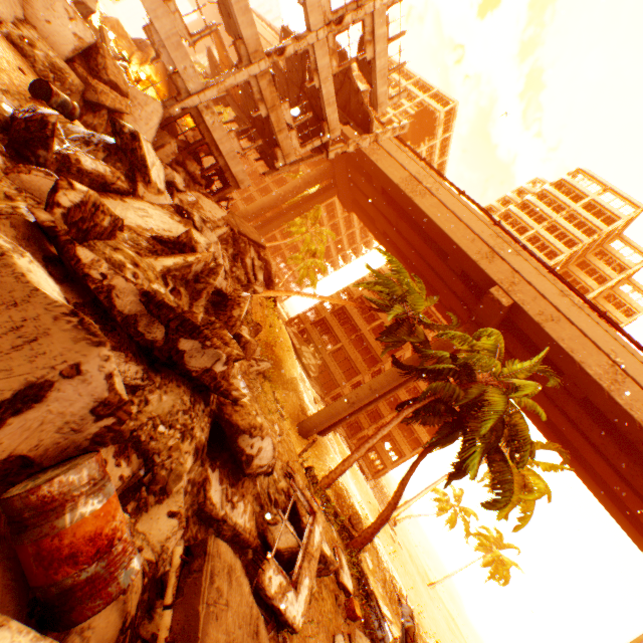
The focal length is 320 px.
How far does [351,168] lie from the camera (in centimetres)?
3566

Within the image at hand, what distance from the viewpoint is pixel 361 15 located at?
14617mm

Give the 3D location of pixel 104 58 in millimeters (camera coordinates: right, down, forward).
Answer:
(-6892, -8363, 10234)

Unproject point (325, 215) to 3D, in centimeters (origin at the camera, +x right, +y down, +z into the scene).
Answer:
(63, -1911, 5797)

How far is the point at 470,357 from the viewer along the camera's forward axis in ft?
45.4

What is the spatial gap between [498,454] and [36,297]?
17.1 metres

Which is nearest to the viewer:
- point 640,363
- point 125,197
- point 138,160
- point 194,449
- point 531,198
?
point 194,449

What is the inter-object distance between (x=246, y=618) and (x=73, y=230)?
4.62 m

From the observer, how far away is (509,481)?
46.1 feet

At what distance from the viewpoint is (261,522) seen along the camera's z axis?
6.00m

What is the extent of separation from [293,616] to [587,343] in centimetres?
2234

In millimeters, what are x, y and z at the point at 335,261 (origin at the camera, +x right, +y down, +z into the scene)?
(2966, -13074, 70312)

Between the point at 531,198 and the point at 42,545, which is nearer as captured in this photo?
the point at 42,545

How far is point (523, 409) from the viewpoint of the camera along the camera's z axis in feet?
94.5

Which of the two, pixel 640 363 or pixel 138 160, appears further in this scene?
pixel 640 363

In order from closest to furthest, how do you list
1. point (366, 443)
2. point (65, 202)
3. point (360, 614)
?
point (65, 202) → point (360, 614) → point (366, 443)

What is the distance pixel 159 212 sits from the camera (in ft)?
22.8

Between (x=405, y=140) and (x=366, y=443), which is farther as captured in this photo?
(x=405, y=140)

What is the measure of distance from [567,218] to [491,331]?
140ft

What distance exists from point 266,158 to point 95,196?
60.9 ft

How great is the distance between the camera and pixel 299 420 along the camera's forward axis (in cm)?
2622

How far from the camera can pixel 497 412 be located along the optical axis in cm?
1349

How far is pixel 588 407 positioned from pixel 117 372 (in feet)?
90.7
